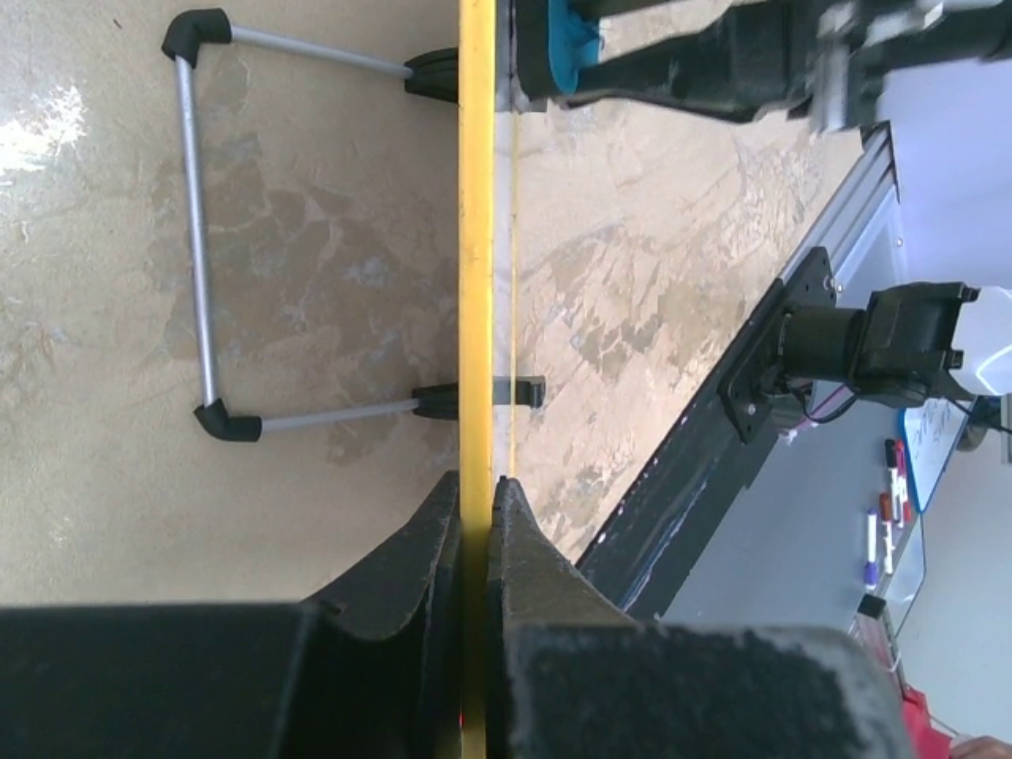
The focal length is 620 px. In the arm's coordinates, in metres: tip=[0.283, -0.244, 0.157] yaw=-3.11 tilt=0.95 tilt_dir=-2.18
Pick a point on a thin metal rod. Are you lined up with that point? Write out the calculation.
Thin metal rod: at (241, 35)
Where the gripper would land if lowered straight down: (270, 407)
Error right in the picture ≈ -0.008 m
Error up in the picture ≈ 0.142 m
Picture right, in the arm's axes = (cos(yaw), sin(yaw)) = (cos(-3.11), sin(-3.11)) = (-1.000, -0.032)
Picture up, in the arm's axes = (-sin(yaw), cos(yaw)) = (0.032, -1.000)
Move = error right × picture right + error up × picture up = -0.008 × (-1.000, -0.032) + 0.142 × (0.032, -1.000) = (0.013, -0.142) m
Target = tip + move = (0.283, -0.244) + (0.013, -0.142) = (0.296, -0.386) m
Distance to move = √(0.013² + (-0.142)²) = 0.143 m
Lined up (within 0.02 m)? 0.143 ≥ 0.02, so no
